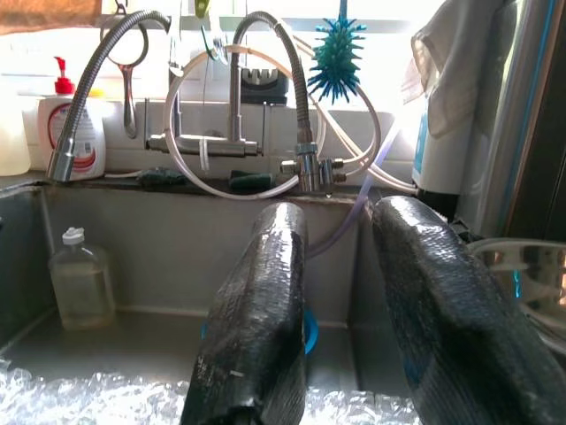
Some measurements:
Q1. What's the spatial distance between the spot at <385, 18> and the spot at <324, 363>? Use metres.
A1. approx 0.529 m

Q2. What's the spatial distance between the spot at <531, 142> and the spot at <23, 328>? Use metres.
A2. approx 0.721 m

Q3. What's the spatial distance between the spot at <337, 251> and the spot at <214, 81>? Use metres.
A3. approx 0.347 m

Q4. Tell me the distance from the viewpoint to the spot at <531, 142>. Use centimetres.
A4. 31.2 cm.

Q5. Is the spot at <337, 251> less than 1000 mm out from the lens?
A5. yep

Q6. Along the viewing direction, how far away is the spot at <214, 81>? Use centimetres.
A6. Its depth is about 57.8 cm.

